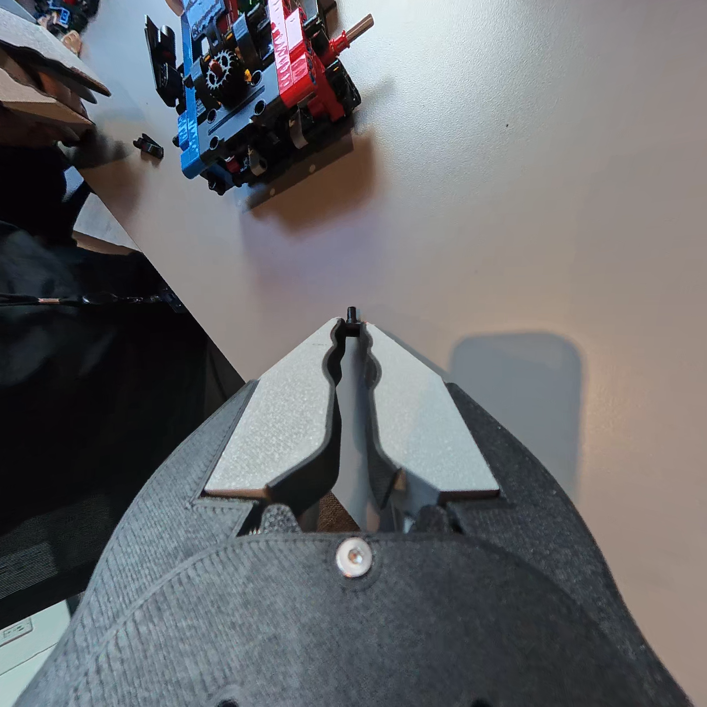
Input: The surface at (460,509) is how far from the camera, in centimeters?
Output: About 6.1cm.
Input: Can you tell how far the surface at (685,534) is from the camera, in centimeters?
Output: 9.1cm from the camera.
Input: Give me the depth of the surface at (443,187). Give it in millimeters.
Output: That's 140mm.
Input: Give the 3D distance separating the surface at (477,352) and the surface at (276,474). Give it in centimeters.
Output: About 9.5cm, straight-line.
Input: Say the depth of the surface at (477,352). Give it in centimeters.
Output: Close to 12.6cm.
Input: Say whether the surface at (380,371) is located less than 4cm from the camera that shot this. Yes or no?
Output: No.
